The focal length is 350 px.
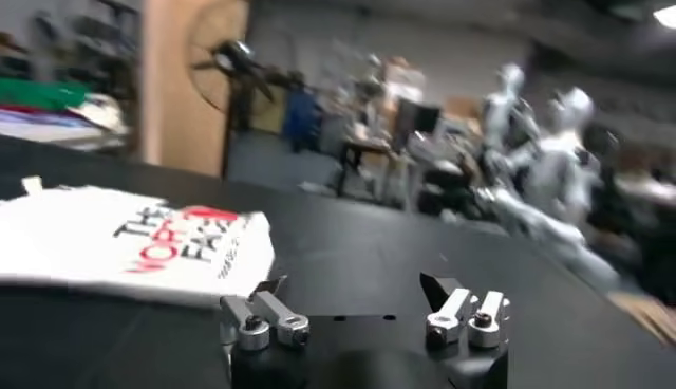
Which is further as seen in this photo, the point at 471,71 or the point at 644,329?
the point at 471,71

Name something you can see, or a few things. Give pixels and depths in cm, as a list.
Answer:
- T-shirt (116, 243): 36.0 cm

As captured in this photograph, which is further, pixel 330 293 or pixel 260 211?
pixel 260 211

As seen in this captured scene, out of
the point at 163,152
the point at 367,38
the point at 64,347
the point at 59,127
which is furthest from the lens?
the point at 367,38

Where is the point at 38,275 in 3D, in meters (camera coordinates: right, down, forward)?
(-0.255, 0.064, 0.291)

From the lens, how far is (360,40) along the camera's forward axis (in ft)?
18.002

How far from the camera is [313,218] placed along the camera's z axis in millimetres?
618

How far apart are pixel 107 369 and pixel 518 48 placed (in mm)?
6352

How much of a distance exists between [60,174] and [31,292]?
351 millimetres

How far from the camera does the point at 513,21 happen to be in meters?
4.953

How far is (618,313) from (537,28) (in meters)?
5.694

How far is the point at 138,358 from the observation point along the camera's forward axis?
0.821ft

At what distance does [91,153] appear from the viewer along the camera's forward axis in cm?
70.3

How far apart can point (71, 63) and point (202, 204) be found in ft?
8.889

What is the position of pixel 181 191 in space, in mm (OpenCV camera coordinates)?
(-276, -14, 602)

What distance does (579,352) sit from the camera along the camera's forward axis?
379mm

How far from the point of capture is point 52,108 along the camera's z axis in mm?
973

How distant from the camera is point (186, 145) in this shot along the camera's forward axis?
2008 millimetres
